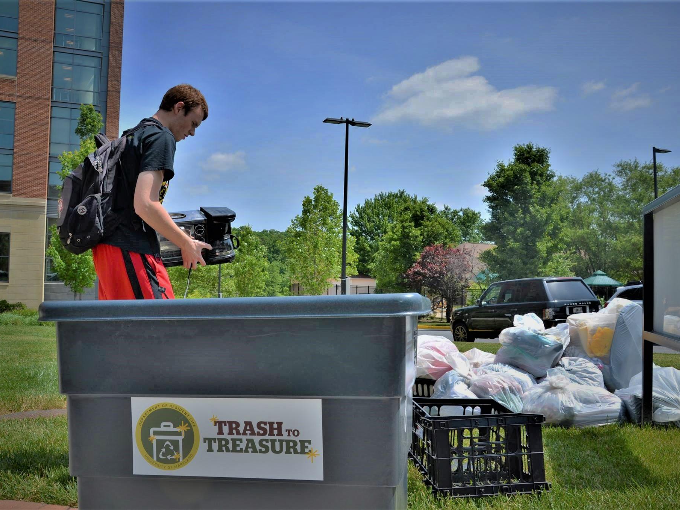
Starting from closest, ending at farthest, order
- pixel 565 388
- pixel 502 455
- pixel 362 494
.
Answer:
1. pixel 362 494
2. pixel 502 455
3. pixel 565 388

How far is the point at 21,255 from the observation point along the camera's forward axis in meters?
29.7

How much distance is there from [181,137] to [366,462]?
1554 millimetres

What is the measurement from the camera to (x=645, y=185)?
32.4 m

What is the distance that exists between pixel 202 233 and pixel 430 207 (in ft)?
159

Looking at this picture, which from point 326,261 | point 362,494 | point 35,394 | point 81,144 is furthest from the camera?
point 326,261

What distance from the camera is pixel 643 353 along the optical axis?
4196 millimetres

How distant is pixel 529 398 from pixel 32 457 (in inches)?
139

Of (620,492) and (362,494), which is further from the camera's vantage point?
(620,492)

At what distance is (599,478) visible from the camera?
3.09m

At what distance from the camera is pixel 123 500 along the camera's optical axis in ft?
4.11

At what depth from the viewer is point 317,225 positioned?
2526cm

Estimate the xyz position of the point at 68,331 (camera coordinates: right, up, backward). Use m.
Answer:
(-0.61, -0.17, -1.25)

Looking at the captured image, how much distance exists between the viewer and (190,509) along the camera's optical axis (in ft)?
4.03

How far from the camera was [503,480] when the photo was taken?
108 inches

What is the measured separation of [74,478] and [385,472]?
8.26ft

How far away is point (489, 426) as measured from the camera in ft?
8.69

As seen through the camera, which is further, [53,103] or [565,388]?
[53,103]

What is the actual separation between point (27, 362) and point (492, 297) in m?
12.7

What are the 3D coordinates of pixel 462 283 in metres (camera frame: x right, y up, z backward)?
(7.66, -1.80, -34.60)

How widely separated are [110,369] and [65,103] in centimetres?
3419

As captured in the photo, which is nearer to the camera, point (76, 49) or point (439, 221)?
point (76, 49)

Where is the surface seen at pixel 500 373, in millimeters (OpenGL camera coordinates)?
(1362, -1002, -4680)
